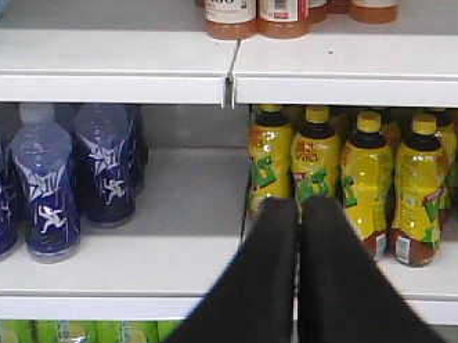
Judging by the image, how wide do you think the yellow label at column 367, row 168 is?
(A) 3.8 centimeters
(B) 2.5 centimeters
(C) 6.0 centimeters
C
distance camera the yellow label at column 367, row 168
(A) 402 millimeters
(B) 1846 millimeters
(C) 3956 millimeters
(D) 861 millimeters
D
